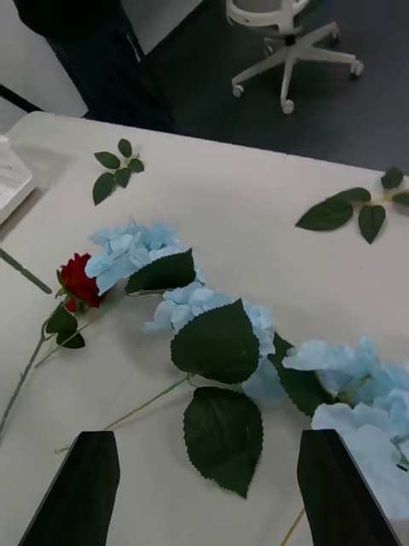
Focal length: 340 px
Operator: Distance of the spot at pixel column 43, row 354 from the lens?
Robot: 507mm
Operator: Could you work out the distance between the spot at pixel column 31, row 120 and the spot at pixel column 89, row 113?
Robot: 1700mm
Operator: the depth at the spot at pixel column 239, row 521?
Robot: 318mm
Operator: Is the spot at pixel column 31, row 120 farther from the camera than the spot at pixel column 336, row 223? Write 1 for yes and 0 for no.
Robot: 1
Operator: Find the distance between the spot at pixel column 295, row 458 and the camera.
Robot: 330mm
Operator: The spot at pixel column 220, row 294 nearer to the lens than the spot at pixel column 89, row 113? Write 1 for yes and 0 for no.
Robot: 1
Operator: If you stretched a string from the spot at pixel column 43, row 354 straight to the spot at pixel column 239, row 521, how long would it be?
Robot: 355mm
